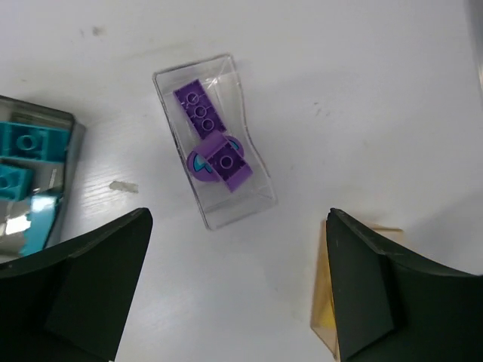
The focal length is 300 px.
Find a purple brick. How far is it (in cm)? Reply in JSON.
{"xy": [197, 105], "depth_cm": 32.4}
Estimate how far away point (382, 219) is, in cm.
42.7
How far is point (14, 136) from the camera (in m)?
0.261
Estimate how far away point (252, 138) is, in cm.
36.5
